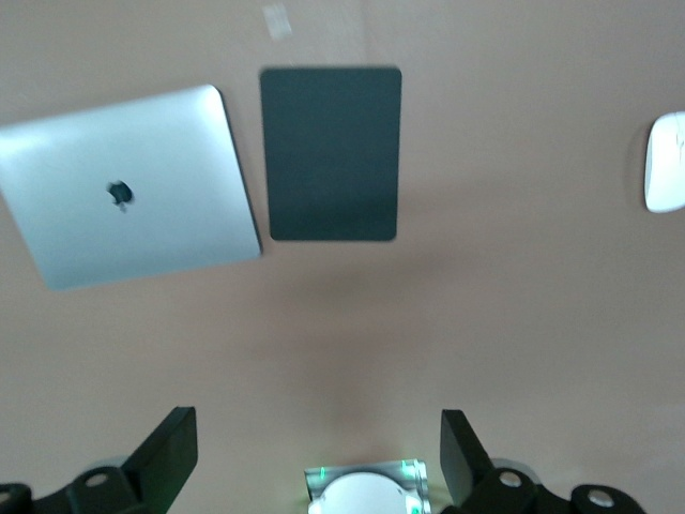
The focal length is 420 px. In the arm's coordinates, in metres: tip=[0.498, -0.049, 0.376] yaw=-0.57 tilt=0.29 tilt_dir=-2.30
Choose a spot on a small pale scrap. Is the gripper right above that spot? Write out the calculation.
Small pale scrap: at (279, 27)
Spot straight below the gripper: (350, 200)
Error right in the image ≈ -0.074 m
Error up in the image ≈ 0.195 m
Image right, in the arm's axes = (cos(yaw), sin(yaw)) = (cos(-0.57), sin(-0.57)) = (0.842, -0.540)
Image up, in the arm's axes = (-sin(yaw), cos(yaw)) = (0.540, 0.842)
Move = error right × image right + error up × image up = -0.074 × (0.842, -0.540) + 0.195 × (0.540, 0.842) = (0.043, 0.204) m
New position = tip + move = (0.498, -0.049) + (0.043, 0.204) = (0.541, 0.155) m
Distance to move = √(0.043² + 0.204²) = 0.208 m
Lined up (within 0.02 m)? 0.208 ≥ 0.02, so no
